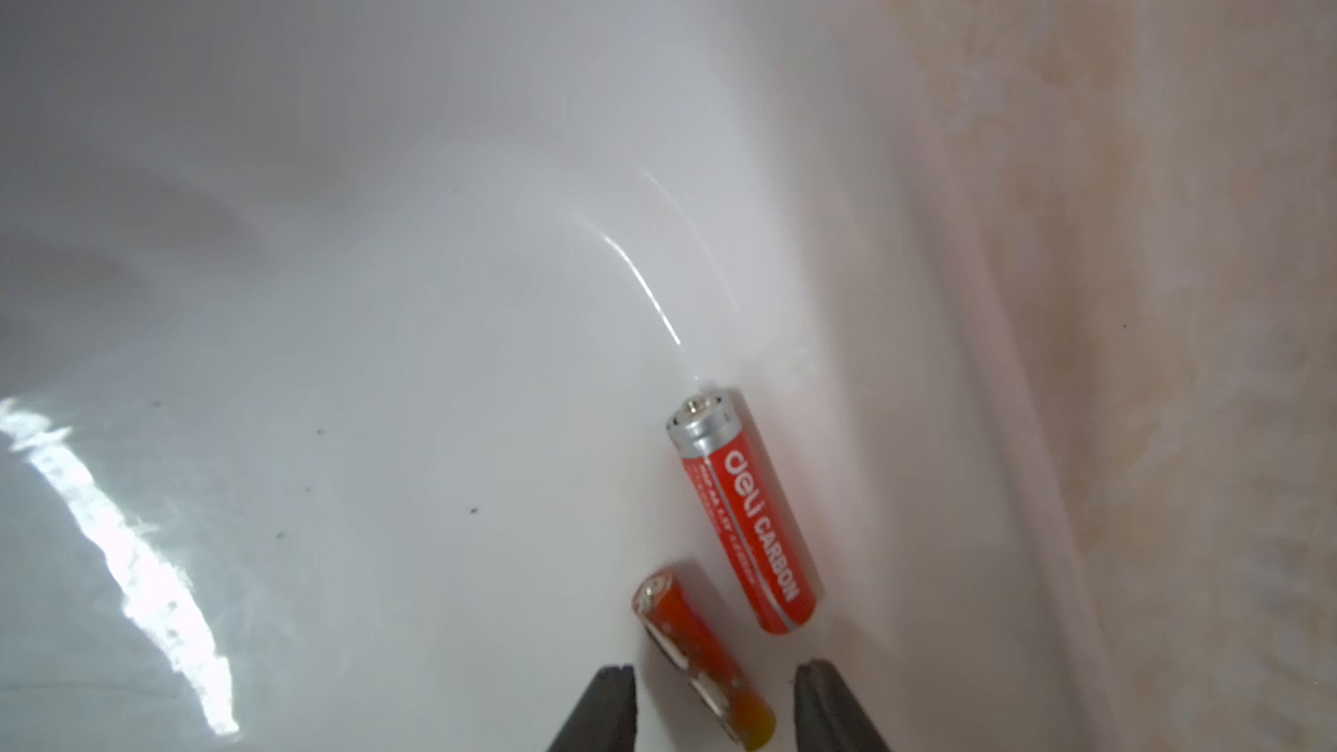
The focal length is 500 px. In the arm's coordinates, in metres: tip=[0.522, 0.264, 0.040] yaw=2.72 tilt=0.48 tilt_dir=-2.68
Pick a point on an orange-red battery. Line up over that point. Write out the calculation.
Orange-red battery: at (687, 637)
Going straight down, the gripper lands at: (695, 672)
Gap right in the picture ≈ -0.002 m
Gap up in the picture ≈ 0.008 m
Picture right, in the arm's axes = (cos(yaw), sin(yaw)) = (cos(2.72), sin(2.72)) = (-0.912, 0.409)
Picture up, in the arm's axes = (-sin(yaw), cos(yaw)) = (-0.409, -0.912)
Move = gap right × picture right + gap up × picture up = -0.002 × (-0.912, 0.409) + 0.008 × (-0.409, -0.912) = (-0.001, -0.008) m
Target = tip + move = (0.522, 0.264) + (-0.001, -0.008) = (0.521, 0.256) m
Distance to move = √((-0.001)² + (-0.008)²) = 0.008 m
Lined up before moving (within 0.02 m)? 0.008 < 0.02, so yes
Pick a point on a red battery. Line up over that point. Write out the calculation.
Red battery: at (745, 520)
Going straight down, the gripper lands at: (695, 672)
Gap right in the picture ≈ 0.008 m
Gap up in the picture ≈ 0.032 m
Picture right, in the arm's axes = (cos(yaw), sin(yaw)) = (cos(2.72), sin(2.72)) = (-0.912, 0.409)
Picture up, in the arm's axes = (-sin(yaw), cos(yaw)) = (-0.409, -0.912)
Move = gap right × picture right + gap up × picture up = 0.008 × (-0.912, 0.409) + 0.032 × (-0.409, -0.912) = (-0.020, -0.026) m
Target = tip + move = (0.522, 0.264) + (-0.020, -0.026) = (0.502, 0.238) m
Distance to move = √((-0.020)² + (-0.026)²) = 0.033 m
Lined up before moving (within 0.02 m)? 0.033 ≥ 0.02, so no
